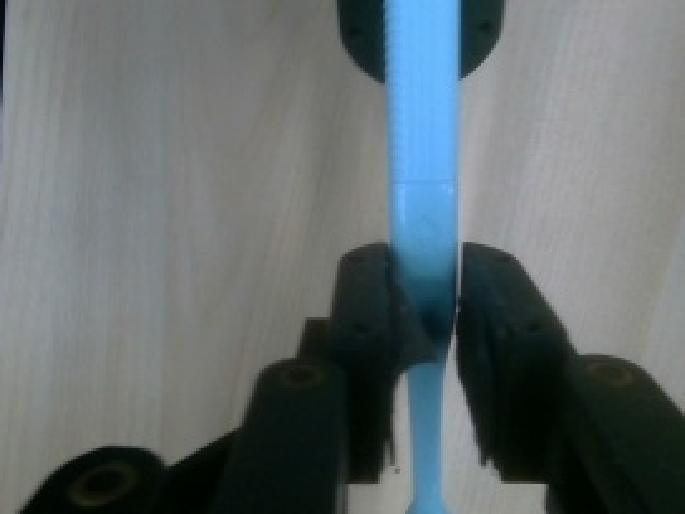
How far off is pixel 487,270 from whoever took this picture in millimeters?
=> 85 mm
Can you tell how far pixel 177,202 is from the camera in millimeters?
=> 157 mm
Please determine how far apart pixel 177,202 and pixel 318,384 are. (in millimeters)
=> 107 mm
What depth would a depth sensor at the camera report for pixel 540,99 in millimeters?
=> 145 mm
quick check: pixel 248,278 or pixel 318,384 closer to cam?
=> pixel 318,384
Distance between pixel 671,391 and pixel 487,270 please
(in millimeters)
=> 119 mm
